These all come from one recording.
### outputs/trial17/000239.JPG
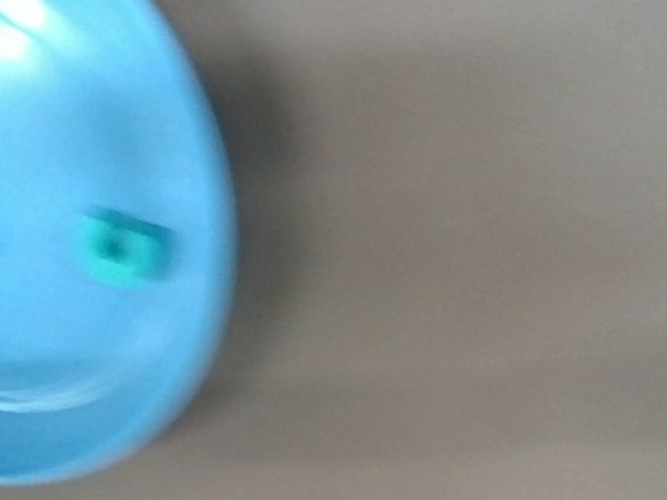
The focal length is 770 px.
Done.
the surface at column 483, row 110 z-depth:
21.3 cm.
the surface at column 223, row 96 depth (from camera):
22.2 cm.
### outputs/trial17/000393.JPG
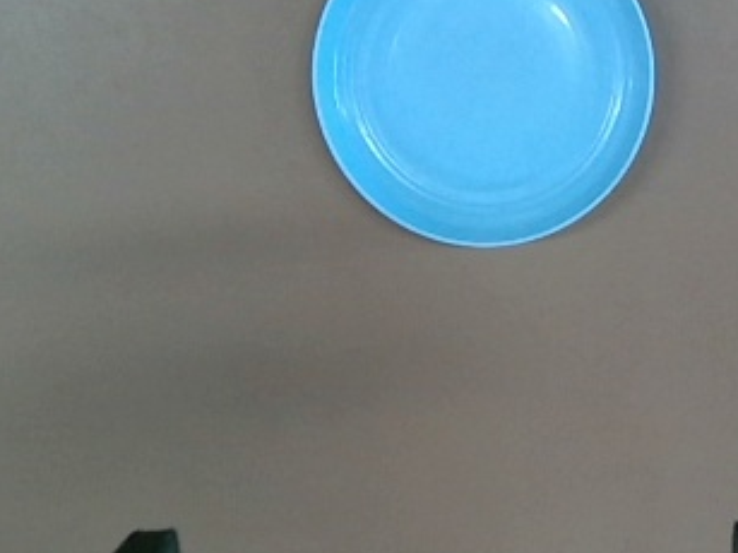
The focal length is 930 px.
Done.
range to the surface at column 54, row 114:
60.1 cm.
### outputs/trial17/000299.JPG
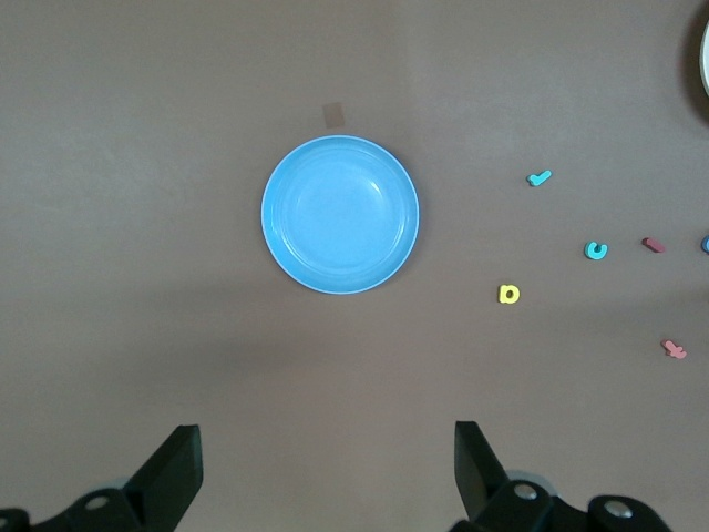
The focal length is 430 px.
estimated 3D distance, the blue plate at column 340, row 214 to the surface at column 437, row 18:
26.5 cm.
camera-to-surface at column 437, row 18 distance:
51.9 cm.
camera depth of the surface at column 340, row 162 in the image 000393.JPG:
55.3 cm.
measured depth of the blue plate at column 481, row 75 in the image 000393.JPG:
54.4 cm.
